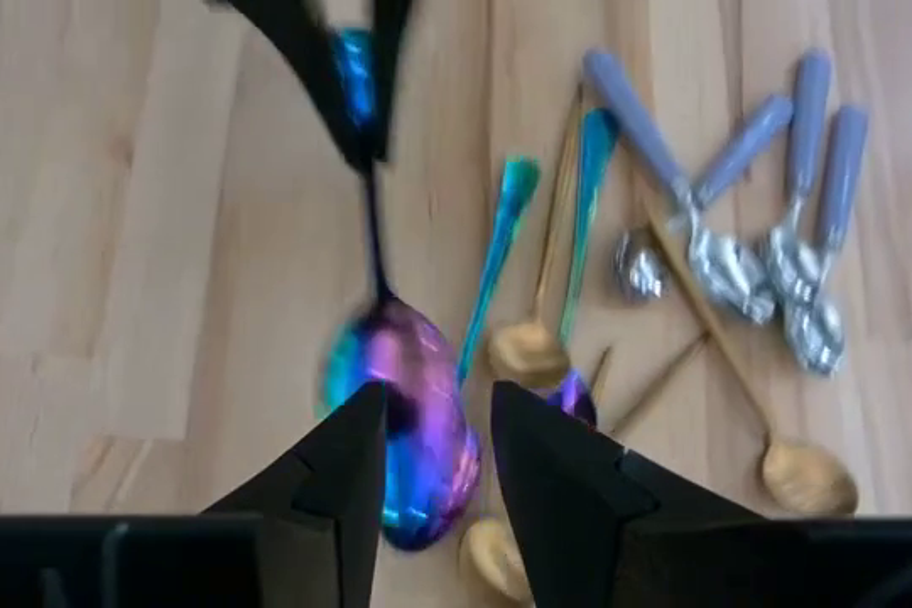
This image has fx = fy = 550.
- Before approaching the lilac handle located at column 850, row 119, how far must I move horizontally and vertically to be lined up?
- Right 247 millimetres; up 49 millimetres
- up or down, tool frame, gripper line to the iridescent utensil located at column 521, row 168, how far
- Up 24 millimetres
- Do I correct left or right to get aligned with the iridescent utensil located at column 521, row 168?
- Right
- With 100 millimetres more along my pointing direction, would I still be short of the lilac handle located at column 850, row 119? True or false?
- True
